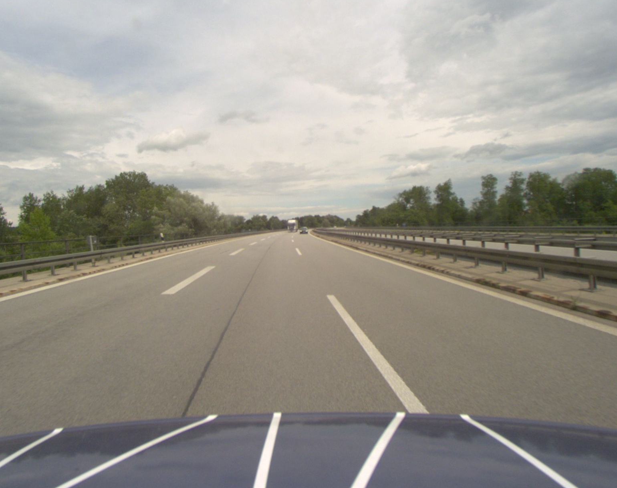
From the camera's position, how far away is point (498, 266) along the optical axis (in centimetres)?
953

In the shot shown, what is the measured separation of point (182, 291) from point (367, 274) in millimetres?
6013

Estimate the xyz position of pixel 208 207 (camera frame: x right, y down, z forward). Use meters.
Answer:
(-17.44, -6.38, 60.82)

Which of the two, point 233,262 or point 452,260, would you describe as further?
point 233,262

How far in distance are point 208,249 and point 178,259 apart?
7.96 metres

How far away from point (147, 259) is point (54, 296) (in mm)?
9585

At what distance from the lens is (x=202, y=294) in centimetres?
892

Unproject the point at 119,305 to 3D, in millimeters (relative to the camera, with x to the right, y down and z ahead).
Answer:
(-4150, 1324, 7655)

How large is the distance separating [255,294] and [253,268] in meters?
5.38

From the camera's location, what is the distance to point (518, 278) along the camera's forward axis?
956cm

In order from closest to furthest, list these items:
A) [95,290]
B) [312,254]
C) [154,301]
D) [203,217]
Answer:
1. [154,301]
2. [95,290]
3. [312,254]
4. [203,217]

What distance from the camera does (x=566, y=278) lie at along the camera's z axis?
24.2 ft

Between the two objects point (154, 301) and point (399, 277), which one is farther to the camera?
point (399, 277)

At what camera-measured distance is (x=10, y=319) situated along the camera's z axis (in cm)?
649

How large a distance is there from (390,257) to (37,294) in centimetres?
1368

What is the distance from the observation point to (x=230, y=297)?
8.62 metres

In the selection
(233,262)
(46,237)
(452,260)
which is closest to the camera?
(452,260)

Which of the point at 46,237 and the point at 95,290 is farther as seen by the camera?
the point at 46,237

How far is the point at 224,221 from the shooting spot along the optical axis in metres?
57.9

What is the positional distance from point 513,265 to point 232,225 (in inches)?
2146

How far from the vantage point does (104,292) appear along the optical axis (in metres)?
9.13

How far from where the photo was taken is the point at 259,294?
29.5 feet

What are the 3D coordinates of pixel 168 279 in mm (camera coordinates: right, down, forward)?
(-4600, 1143, 11514)
